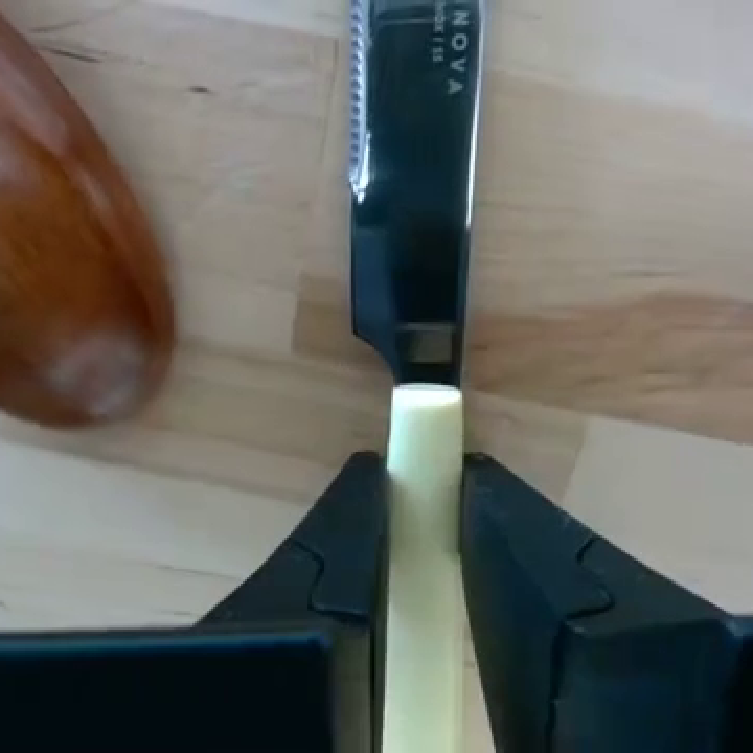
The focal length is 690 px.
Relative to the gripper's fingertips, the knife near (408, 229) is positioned 0.007 m to the left, 0.045 m up and 0.024 m back.
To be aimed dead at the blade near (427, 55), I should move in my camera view up.
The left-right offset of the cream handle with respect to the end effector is 0.004 m to the left.
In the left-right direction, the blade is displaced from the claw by 0.005 m to the left.
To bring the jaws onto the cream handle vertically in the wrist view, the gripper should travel 0.004 m down.
